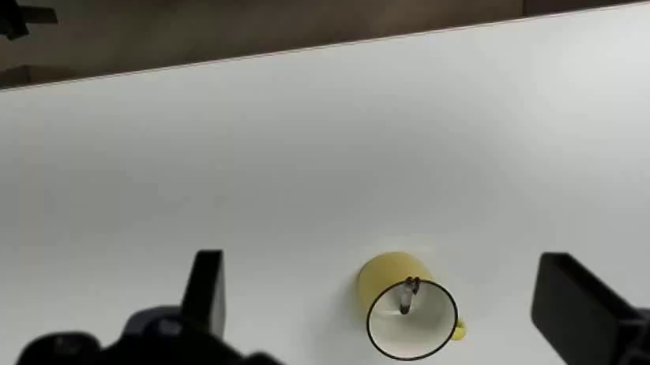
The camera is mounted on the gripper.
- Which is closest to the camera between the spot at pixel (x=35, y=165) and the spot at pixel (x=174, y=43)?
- The spot at pixel (x=35, y=165) is closest.
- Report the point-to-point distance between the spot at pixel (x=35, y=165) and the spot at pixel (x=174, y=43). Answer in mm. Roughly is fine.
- 779 mm
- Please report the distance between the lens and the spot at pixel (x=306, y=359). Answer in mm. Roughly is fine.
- About 689 mm from the camera.
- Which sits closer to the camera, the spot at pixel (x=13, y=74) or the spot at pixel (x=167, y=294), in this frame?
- Should be the spot at pixel (x=167, y=294).
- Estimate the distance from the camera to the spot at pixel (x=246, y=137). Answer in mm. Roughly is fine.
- The spot at pixel (x=246, y=137) sits about 595 mm away.
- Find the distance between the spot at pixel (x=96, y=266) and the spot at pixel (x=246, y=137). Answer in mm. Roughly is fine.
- Looks like 220 mm.
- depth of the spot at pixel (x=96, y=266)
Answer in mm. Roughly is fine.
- Roughly 614 mm from the viewpoint.
